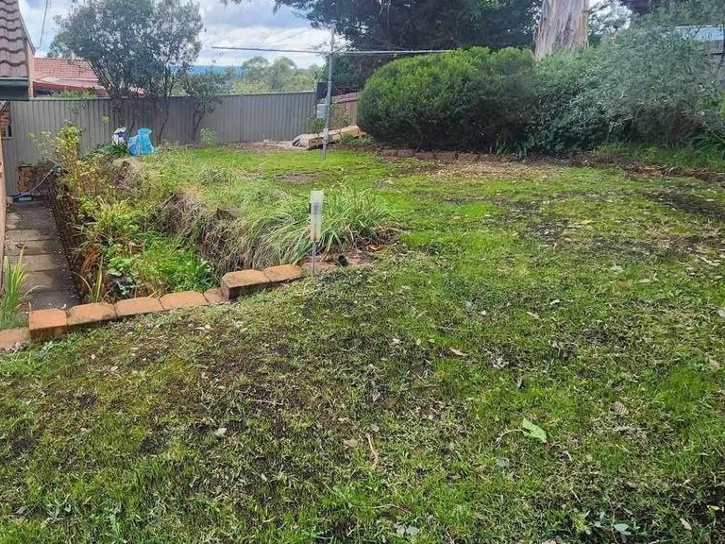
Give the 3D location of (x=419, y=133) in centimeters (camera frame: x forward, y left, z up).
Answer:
(985, -83, 244)

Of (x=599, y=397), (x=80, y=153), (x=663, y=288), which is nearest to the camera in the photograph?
(x=599, y=397)

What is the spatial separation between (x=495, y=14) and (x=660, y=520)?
2060cm

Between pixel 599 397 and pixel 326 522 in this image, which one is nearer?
pixel 326 522

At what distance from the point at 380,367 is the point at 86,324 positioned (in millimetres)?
1591

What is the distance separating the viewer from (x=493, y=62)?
9262 mm

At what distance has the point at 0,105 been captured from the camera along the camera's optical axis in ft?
34.8

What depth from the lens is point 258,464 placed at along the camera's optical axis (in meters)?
1.84

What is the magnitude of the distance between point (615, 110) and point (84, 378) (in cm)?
813

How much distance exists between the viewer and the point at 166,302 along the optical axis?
3050 mm

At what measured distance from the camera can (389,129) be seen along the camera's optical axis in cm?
1016

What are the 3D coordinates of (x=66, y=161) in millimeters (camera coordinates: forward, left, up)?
(9624, 5948, 2228)

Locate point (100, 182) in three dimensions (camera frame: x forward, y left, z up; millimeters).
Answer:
(7948, 4286, 1454)

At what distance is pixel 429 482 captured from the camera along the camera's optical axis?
188 centimetres

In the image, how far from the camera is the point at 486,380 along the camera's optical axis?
2.51m

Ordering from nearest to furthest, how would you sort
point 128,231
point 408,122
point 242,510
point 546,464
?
1. point 242,510
2. point 546,464
3. point 128,231
4. point 408,122

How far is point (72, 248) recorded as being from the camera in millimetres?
6921

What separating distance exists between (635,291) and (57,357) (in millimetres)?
3222

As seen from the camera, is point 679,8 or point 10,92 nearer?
point 10,92

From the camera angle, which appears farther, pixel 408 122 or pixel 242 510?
pixel 408 122

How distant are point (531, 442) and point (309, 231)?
7.06ft

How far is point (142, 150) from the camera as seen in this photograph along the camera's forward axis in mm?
11598

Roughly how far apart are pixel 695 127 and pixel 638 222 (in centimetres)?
424
